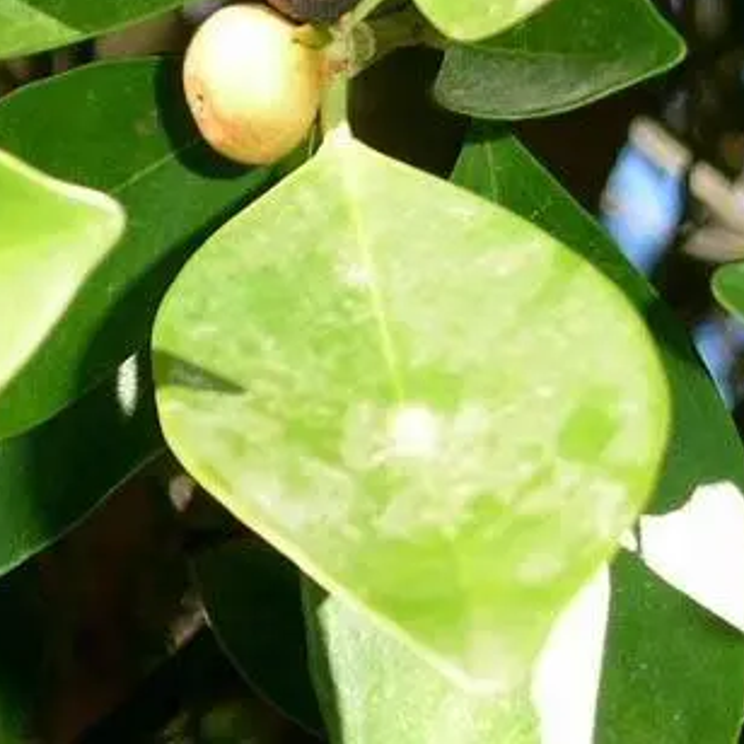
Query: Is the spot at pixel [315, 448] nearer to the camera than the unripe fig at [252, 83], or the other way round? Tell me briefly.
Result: Looks like the spot at pixel [315, 448].
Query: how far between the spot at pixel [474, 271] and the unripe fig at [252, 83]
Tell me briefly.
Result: Roughly 2.8 centimetres in a straight line.
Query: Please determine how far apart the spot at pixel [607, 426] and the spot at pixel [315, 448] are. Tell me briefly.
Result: It's about 1.7 centimetres.
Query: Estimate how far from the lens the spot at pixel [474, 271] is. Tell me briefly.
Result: Roughly 19.8 centimetres.
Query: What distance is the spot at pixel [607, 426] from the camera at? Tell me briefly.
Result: Its depth is about 18.7 centimetres.
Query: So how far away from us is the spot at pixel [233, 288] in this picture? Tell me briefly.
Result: 19.9 centimetres.
